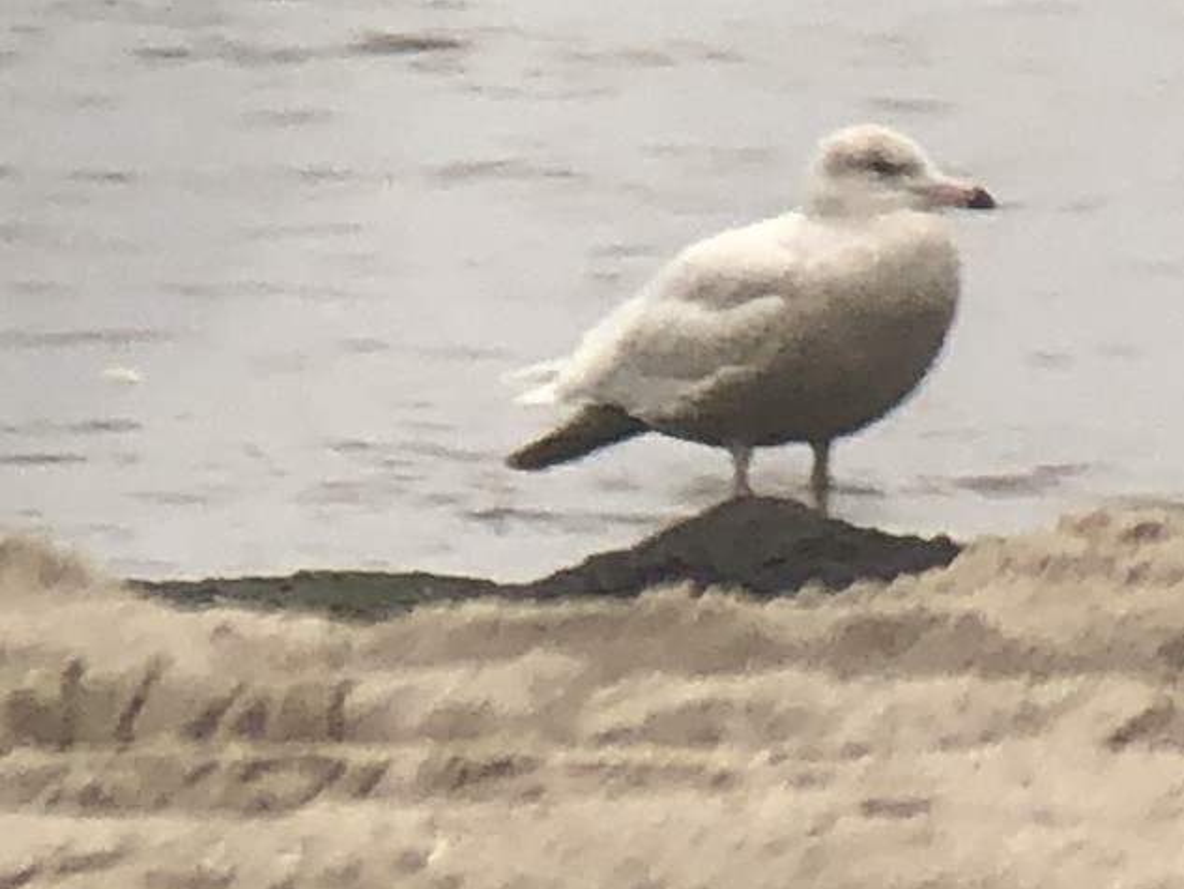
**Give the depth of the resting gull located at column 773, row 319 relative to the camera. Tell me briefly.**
Its depth is about 4.41 m.

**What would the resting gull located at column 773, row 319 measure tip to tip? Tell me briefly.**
About 0.60 m.

